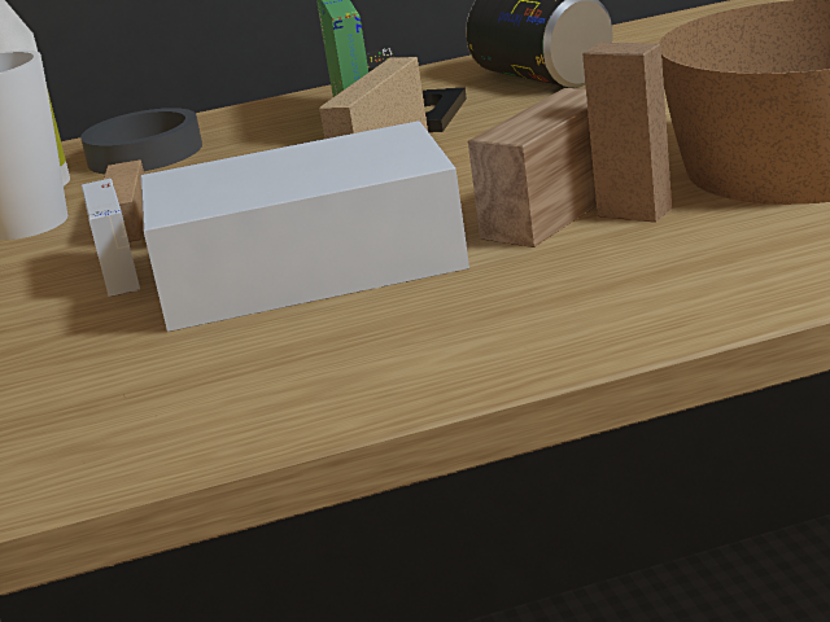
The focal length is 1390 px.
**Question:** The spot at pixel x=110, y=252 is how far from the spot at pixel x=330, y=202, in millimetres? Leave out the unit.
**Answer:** 153

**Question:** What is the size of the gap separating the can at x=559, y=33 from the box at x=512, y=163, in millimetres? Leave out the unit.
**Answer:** 200

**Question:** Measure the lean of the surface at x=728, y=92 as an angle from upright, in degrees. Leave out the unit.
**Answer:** 4

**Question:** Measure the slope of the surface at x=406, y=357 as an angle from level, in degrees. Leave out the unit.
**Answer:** 0

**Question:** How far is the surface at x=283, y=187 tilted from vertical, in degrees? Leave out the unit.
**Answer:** 90

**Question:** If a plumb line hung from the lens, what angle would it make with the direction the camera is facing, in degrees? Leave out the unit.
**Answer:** 66

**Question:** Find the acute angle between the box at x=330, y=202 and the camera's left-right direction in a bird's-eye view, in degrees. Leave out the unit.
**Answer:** 11

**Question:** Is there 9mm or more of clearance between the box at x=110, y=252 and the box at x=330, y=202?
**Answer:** Yes.

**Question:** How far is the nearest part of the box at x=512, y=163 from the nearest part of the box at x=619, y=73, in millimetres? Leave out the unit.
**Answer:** 8

